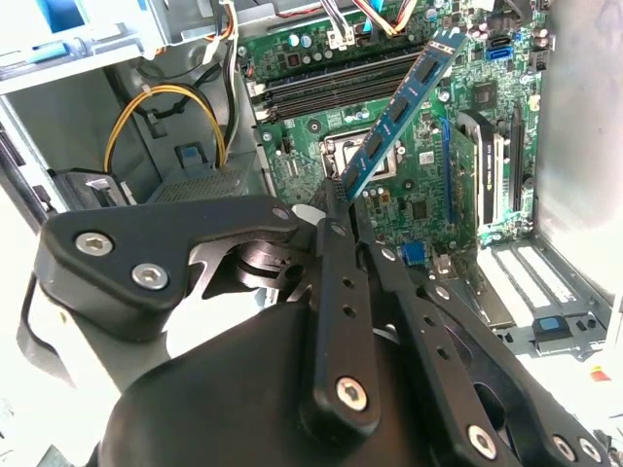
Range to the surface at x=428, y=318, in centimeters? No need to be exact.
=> 10cm
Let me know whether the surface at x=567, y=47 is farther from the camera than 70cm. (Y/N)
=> N
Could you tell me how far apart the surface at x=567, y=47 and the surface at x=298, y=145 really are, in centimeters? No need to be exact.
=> 22cm
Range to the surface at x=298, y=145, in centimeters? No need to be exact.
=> 35cm
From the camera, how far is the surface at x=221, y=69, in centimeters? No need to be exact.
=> 33cm
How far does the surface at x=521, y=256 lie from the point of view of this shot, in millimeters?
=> 381mm
